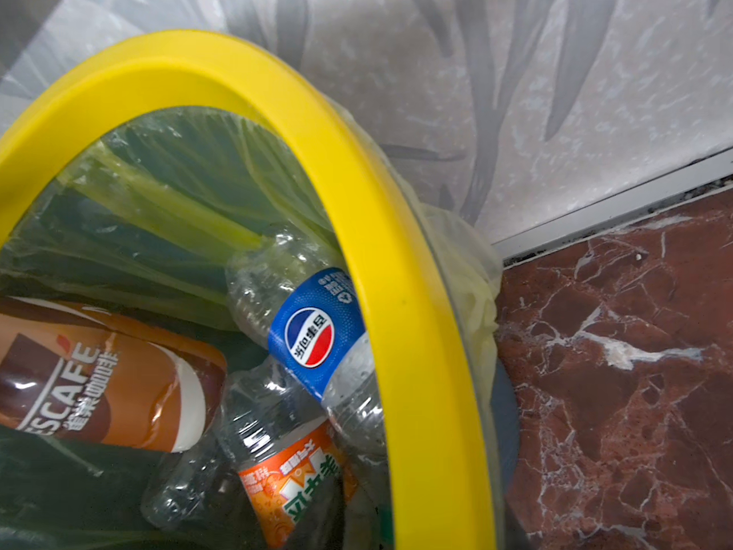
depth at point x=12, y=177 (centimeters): 18.1
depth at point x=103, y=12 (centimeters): 22.0
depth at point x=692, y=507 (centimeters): 24.2
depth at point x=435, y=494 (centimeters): 6.2
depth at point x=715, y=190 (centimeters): 30.0
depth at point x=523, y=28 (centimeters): 22.9
